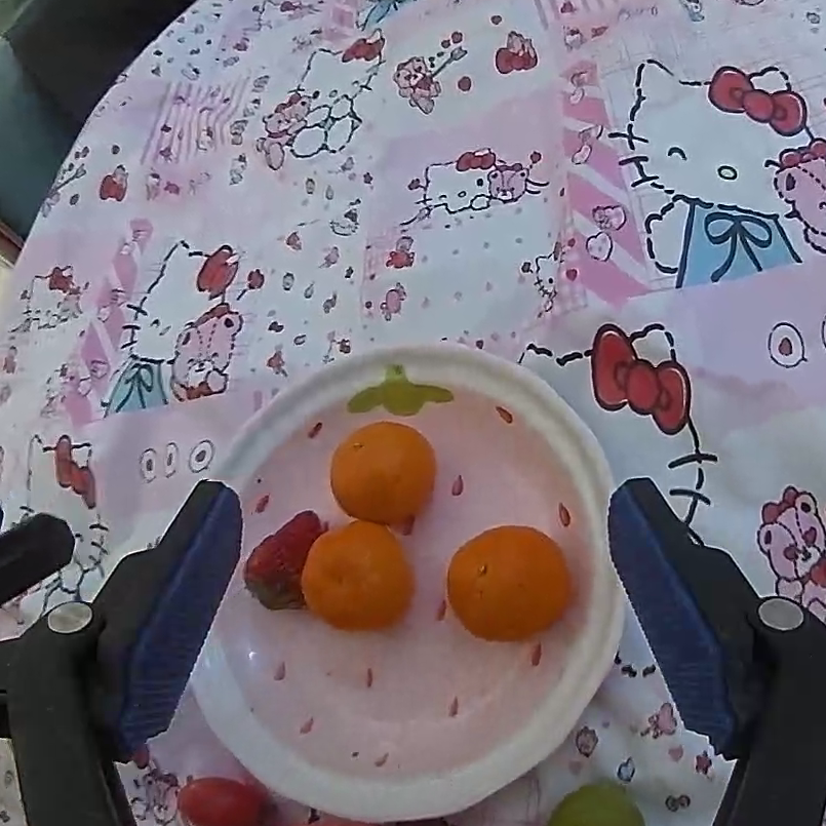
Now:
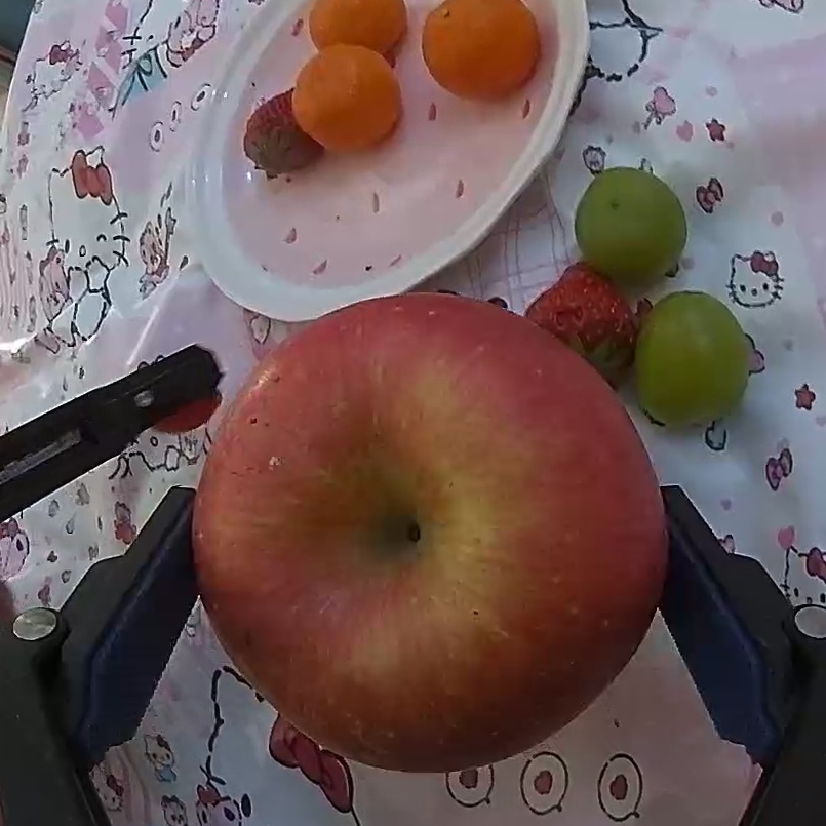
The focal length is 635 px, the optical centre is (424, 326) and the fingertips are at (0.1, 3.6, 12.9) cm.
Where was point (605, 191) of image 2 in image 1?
[582, 810]
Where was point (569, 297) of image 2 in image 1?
out of view
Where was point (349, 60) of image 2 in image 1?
[368, 558]
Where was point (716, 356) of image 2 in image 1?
out of view
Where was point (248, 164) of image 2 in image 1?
[245, 588]
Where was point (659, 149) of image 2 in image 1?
[647, 757]
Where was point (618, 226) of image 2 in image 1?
out of view
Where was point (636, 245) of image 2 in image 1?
out of view
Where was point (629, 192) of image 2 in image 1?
[601, 819]
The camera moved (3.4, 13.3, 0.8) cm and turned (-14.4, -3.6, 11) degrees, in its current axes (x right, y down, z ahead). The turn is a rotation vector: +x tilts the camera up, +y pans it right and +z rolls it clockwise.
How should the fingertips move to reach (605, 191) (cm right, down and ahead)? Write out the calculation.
Same point in image 1: (582, 810)
Lens distortion: too large to triangulate
Estimated depth ≈ 16.5 cm
Right of the camera ≈ 5.0 cm
Down from the camera ≈ -3.7 cm
From the fingertips = (right, down, depth) - fingertips = (5.0, -3.7, 16.5) - (0.1, 3.6, 12.9) = (4.9, -7.3, 3.6) cm
Between the fingers? no
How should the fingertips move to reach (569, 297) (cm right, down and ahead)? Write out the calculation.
Same point in image 1: out of view, so can't triangulate
Estimated depth ≈ 16.5 cm
Right of the camera = (x - centre x) × depth / focal length = (569 - 424) × 16.5 / 635 = 3.8 cm
Down from the camera = (y - centre y) × depth / focal length = (297 - 326) × 16.5 / 635 = -0.8 cm
From the fingertips = (right, down, depth) - fingertips = (3.8, -0.8, 16.5) - (0.1, 3.6, 12.9) = (3.7, -4.4, 3.6) cm
Between the fingers? no
